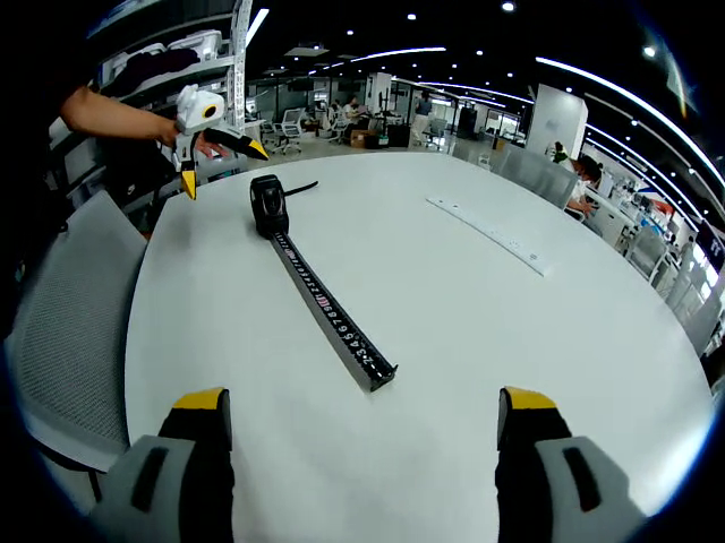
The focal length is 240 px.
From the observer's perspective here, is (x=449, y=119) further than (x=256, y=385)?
Yes

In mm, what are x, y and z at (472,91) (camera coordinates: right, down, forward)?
(2758, -4919, 4327)

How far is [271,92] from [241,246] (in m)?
6.08

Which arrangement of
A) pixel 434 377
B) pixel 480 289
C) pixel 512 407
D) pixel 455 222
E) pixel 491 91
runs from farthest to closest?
pixel 491 91, pixel 455 222, pixel 480 289, pixel 434 377, pixel 512 407

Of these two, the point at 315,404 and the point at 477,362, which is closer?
the point at 315,404

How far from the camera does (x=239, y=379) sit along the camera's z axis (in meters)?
0.17

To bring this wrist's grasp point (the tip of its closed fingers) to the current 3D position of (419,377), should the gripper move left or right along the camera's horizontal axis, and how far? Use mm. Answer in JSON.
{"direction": "right", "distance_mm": 42}

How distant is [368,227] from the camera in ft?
1.23

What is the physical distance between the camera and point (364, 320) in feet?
0.78

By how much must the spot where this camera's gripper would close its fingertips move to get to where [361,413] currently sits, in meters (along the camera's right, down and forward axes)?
(-0.008, 0.043, 0.042)

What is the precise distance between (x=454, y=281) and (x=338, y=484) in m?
0.26

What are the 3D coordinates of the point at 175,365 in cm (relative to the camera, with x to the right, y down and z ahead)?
(-18.8, 8.5, 16.9)

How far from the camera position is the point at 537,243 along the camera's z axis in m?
0.40

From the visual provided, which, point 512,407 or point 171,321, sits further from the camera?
point 171,321

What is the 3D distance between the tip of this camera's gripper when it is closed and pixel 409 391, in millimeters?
73

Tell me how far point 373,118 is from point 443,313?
5.47 m

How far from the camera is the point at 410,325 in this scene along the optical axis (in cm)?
23.7

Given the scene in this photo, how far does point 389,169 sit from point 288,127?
4.37 metres

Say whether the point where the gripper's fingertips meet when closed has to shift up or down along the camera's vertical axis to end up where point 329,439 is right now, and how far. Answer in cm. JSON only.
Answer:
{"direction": "down", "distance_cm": 5.7}

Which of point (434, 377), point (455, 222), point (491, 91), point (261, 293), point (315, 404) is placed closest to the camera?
point (315, 404)

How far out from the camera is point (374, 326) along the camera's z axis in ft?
0.77

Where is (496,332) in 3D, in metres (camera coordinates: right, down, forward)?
(0.145, 0.058, 0.235)

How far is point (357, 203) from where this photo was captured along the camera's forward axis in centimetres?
44.6

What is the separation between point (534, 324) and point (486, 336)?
83 mm

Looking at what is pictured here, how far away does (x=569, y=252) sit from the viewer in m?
0.40

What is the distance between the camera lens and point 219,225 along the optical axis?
0.36 m

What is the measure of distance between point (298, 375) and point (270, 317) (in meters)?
0.07
